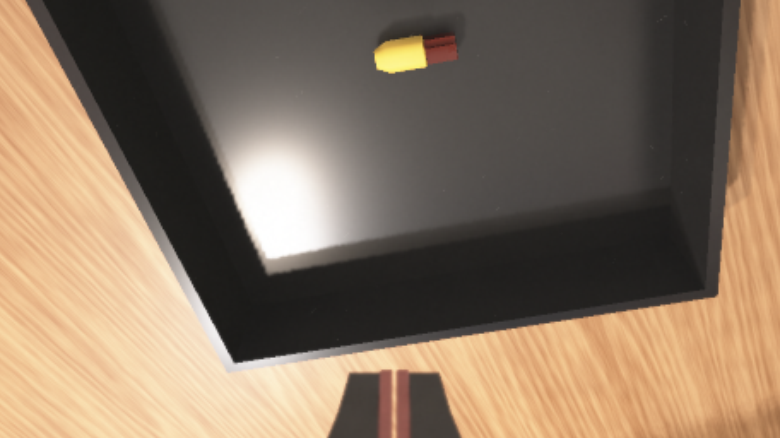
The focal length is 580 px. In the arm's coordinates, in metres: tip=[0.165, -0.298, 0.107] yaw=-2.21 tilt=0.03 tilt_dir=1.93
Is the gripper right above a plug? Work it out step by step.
Plug: at (416, 52)
Spot straight below the gripper: (401, 66)
Gap right in the image ~ 0.007 m
Gap up in the image ~ 0.011 m
Image right, in the arm's axes = (cos(yaw), sin(yaw)) = (cos(-2.21), sin(-2.21)) = (-0.597, -0.803)
Image up, in the arm's axes = (-sin(yaw), cos(yaw)) = (0.803, -0.597)
Move = gap right * image right + gap up * image up = 0.007 * (-0.597, -0.803) + 0.011 * (0.803, -0.597) = (0.005, -0.012) m
New position = tip + move = (0.165, -0.298) + (0.005, -0.012) = (0.170, -0.310) m
Distance to move = sqrt(0.005**2 + (-0.012)**2) = 0.013 m
Lined up (within 0.02 m)? 0.013 < 0.02, so yes
